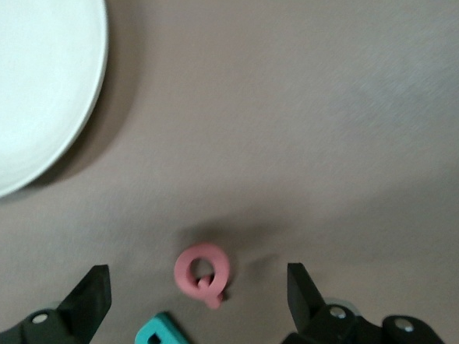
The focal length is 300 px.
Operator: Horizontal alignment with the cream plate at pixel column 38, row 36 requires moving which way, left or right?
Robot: left
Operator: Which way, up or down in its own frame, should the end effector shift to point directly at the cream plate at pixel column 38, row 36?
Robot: up
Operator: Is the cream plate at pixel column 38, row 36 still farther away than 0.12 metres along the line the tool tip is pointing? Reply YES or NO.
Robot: NO
